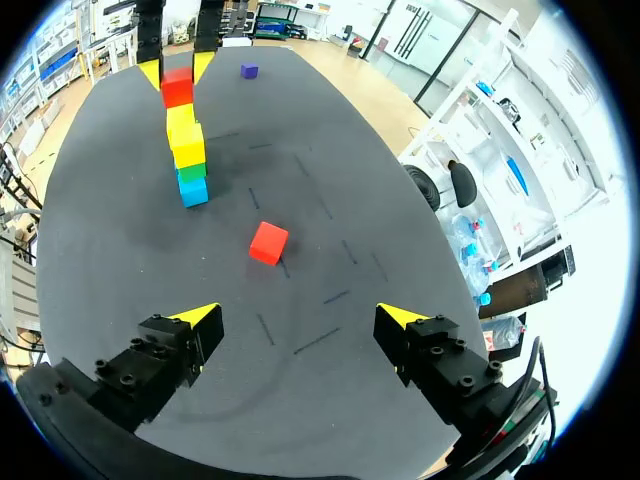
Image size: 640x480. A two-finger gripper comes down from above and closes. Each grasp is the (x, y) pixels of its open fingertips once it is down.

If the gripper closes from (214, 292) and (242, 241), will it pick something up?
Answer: No

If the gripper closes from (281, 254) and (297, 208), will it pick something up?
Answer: No

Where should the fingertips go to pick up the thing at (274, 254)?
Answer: [[245, 238], [289, 256]]

